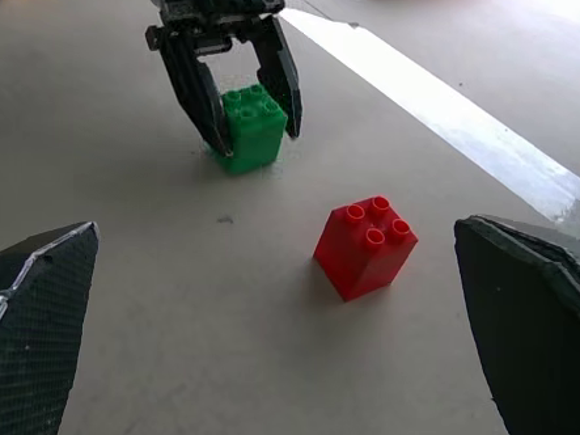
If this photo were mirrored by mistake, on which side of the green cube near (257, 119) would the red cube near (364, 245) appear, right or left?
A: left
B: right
A
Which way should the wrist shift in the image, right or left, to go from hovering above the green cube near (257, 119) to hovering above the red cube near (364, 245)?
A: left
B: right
B
